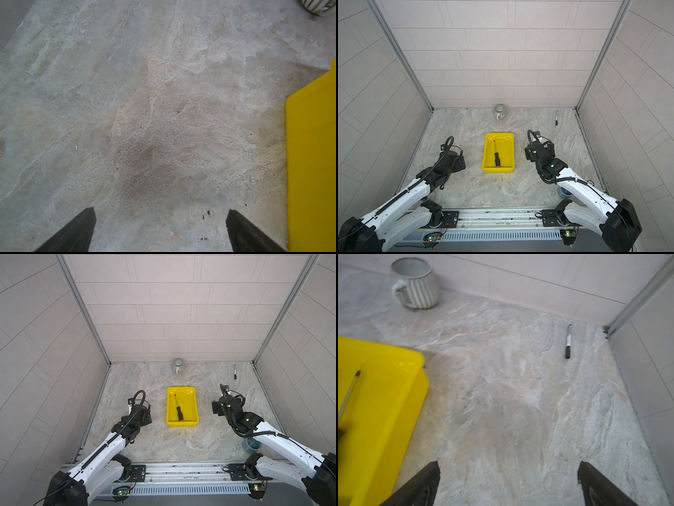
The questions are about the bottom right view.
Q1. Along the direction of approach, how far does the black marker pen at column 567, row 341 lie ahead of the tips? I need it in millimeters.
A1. 373 mm

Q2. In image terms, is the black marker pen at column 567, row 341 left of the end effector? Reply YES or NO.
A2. NO

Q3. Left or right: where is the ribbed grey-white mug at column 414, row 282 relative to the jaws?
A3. left

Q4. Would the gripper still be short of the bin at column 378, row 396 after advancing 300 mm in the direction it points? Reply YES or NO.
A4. NO

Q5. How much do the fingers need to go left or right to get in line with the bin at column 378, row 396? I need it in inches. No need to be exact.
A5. 10 in to the left

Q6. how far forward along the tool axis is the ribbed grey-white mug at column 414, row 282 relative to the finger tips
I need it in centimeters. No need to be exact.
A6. 34 cm

